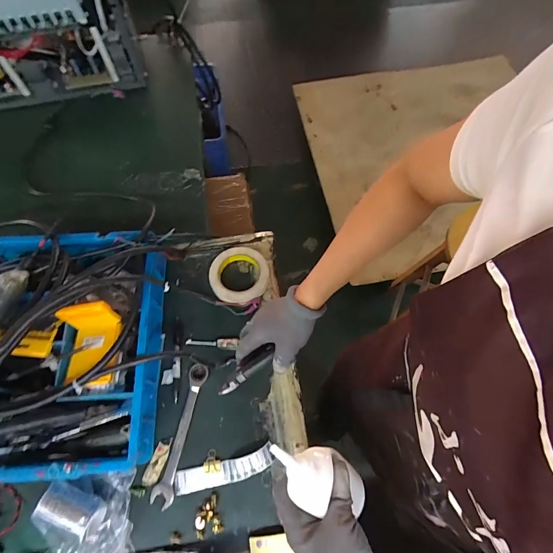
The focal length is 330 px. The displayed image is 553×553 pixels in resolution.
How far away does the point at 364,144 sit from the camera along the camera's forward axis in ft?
5.503

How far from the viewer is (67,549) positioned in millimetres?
451

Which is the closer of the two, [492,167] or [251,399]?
[492,167]

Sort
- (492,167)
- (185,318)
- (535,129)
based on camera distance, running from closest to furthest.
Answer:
(535,129), (492,167), (185,318)

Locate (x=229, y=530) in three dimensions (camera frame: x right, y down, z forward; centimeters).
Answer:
(-6.8, 36.6, 47.3)

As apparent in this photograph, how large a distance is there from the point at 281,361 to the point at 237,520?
0.256 m

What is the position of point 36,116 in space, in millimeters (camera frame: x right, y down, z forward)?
(-568, -378, 788)

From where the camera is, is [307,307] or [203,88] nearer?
[307,307]

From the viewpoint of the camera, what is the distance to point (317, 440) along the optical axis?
1.134m

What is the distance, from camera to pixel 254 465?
0.503m

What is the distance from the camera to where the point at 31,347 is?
505 mm

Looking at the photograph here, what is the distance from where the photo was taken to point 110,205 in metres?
0.677

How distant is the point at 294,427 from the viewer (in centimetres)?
53.2

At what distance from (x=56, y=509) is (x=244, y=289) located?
423mm

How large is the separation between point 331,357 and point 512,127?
121.5cm

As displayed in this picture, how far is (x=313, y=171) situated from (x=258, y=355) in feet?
4.384

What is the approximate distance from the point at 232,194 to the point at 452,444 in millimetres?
1049

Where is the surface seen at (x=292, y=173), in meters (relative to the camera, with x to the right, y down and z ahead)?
(0.071, -0.474, 1.561)

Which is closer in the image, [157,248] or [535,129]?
[535,129]

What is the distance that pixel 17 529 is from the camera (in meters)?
0.462

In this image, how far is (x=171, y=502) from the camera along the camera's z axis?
0.481 metres

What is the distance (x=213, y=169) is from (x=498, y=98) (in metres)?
1.167

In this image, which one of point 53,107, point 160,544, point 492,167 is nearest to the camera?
point 492,167
